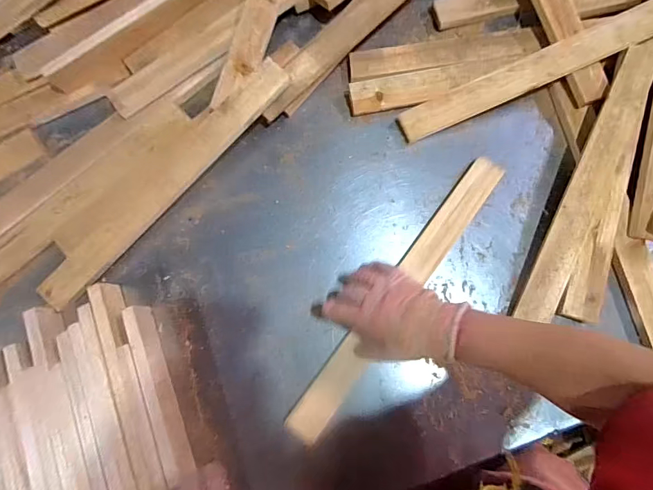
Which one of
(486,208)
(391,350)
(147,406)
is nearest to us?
(391,350)

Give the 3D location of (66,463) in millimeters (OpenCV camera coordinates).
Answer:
(-338, 287, 524)

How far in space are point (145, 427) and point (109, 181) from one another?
0.38m

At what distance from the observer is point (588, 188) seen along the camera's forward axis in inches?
22.16

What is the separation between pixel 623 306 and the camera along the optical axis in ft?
1.87

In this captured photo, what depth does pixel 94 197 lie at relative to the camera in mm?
632

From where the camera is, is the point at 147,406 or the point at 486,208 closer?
the point at 147,406

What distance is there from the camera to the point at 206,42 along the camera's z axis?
674 millimetres

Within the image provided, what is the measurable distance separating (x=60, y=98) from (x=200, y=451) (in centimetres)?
61.1

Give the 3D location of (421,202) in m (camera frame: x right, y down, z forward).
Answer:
(0.157, -0.069, 0.618)

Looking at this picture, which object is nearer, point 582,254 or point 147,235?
point 582,254

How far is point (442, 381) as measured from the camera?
559 mm

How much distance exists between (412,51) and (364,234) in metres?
0.34

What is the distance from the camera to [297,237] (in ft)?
2.02

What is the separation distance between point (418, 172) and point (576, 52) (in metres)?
0.31

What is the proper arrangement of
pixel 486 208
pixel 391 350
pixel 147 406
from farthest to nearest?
pixel 486 208, pixel 147 406, pixel 391 350

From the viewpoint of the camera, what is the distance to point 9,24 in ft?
2.30

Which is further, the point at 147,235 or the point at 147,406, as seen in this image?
the point at 147,235

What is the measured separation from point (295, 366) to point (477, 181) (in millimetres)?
404

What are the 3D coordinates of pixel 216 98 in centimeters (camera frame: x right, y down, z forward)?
(-17.0, -22.9, 61.2)

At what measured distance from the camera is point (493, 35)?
66.1 cm

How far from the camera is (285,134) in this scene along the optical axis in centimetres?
65.6
